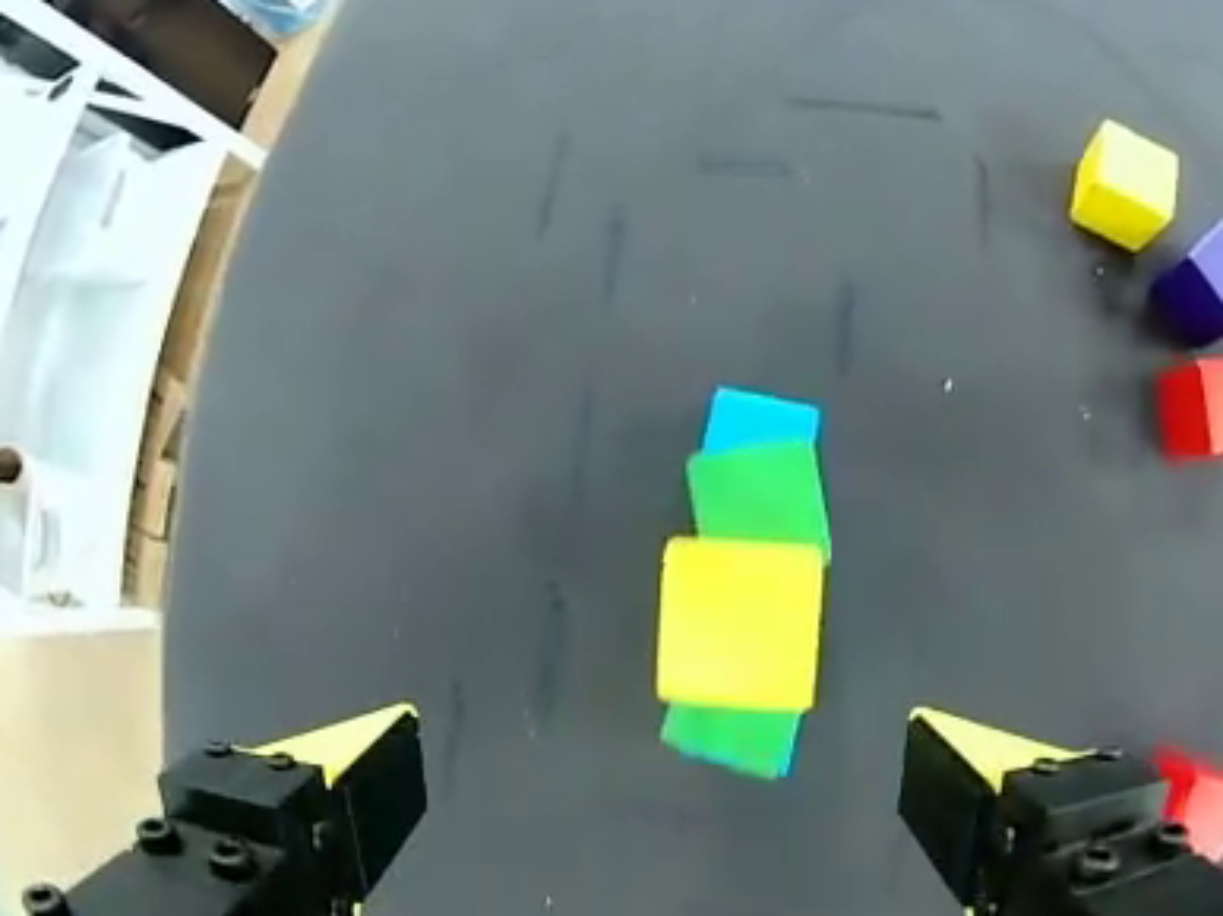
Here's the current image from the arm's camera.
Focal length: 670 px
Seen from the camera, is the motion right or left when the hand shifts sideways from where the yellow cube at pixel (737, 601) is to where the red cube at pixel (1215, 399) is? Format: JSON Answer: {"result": "right"}
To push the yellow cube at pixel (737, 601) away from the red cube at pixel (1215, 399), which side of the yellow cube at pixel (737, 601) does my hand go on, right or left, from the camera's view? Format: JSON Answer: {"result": "right"}
